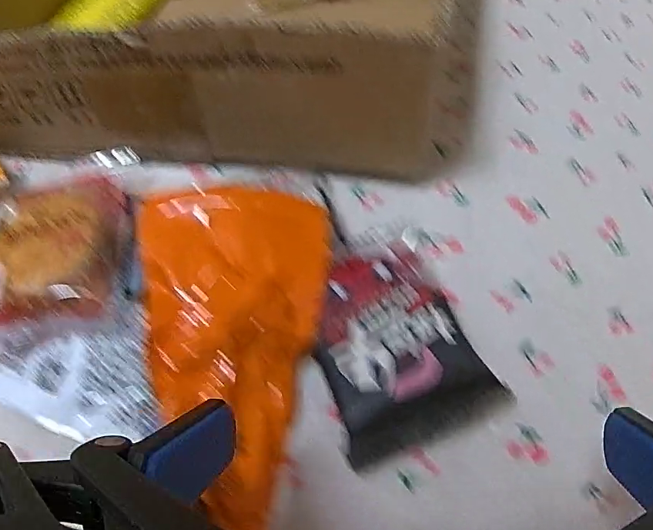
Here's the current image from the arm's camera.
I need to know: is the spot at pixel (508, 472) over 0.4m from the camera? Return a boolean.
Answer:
False
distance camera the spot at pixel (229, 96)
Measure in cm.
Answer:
Approximately 22.7cm.
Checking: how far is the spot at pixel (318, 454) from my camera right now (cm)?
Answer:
About 18.9cm from the camera.
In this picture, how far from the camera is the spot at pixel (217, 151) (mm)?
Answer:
I'd estimate 256mm.
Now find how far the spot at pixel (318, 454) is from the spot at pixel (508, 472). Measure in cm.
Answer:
About 6.6cm, straight-line.
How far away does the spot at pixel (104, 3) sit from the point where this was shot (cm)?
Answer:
About 30.5cm from the camera.
